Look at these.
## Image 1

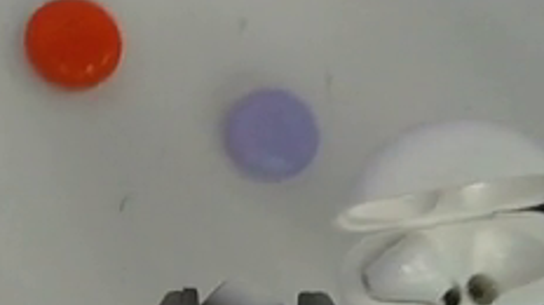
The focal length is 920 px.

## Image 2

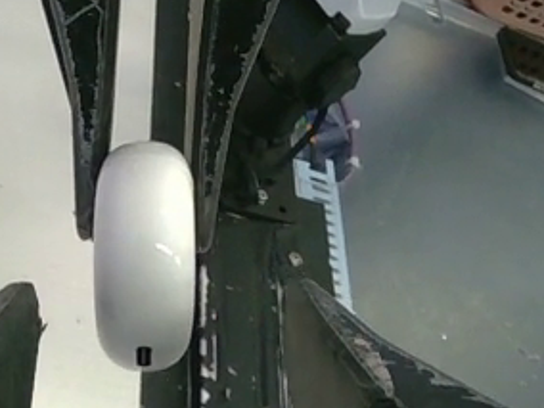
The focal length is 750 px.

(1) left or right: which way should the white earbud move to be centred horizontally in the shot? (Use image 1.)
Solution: left
